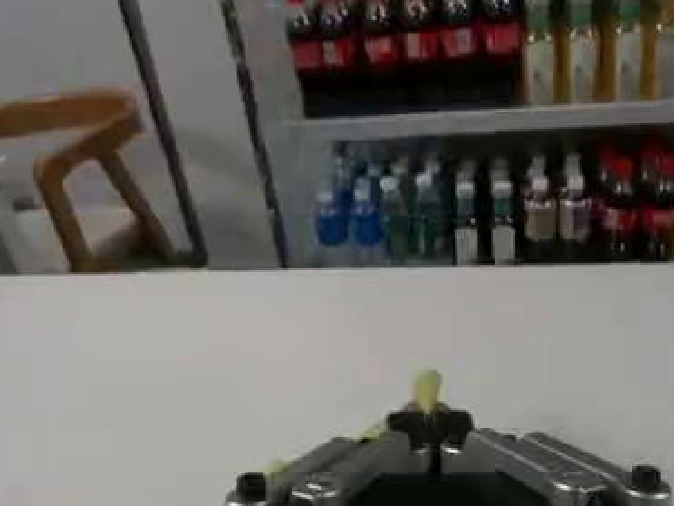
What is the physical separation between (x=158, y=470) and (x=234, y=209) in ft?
5.909

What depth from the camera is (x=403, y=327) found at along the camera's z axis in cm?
38.6

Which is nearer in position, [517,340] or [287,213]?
[517,340]

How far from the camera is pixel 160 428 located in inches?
13.41

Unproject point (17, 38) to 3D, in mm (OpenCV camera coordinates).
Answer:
(-984, -660, 2046)

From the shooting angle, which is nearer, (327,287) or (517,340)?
(517,340)

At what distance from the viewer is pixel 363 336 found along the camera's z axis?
0.386 m

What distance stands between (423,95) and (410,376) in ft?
2.983

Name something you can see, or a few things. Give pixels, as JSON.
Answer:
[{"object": "small green tuft", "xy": [430, 390]}]

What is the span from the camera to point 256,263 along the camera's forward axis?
2.154 metres

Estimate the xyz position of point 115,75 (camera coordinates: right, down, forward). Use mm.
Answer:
(-674, -542, 1984)

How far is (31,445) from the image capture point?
1.147 feet

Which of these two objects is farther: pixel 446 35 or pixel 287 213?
pixel 287 213

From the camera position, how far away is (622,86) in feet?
3.335

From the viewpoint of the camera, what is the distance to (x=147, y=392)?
0.374 meters

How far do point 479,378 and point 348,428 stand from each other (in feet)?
0.257

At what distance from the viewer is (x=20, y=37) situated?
204.1cm

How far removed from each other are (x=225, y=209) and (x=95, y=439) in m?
1.779
